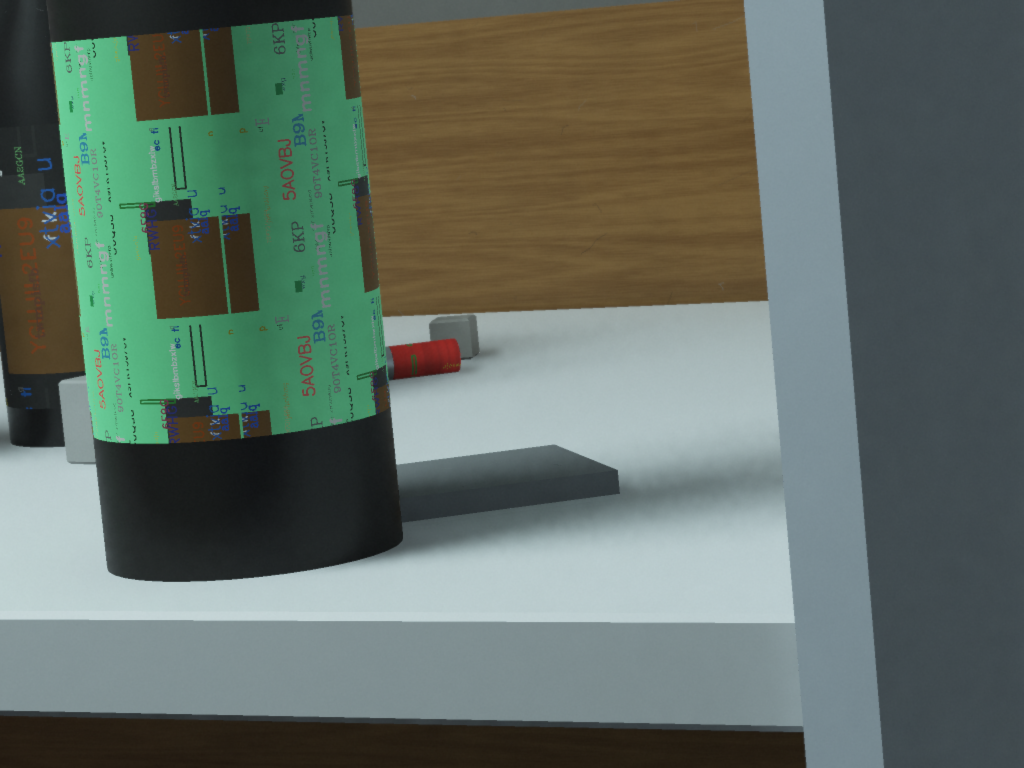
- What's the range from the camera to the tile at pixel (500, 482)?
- 1.024 m.
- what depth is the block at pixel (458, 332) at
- 1.434 m.
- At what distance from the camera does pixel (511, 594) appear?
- 0.876 m.
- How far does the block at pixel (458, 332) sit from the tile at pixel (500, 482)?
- 0.414 m.
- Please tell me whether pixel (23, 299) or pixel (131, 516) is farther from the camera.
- Pixel (23, 299).
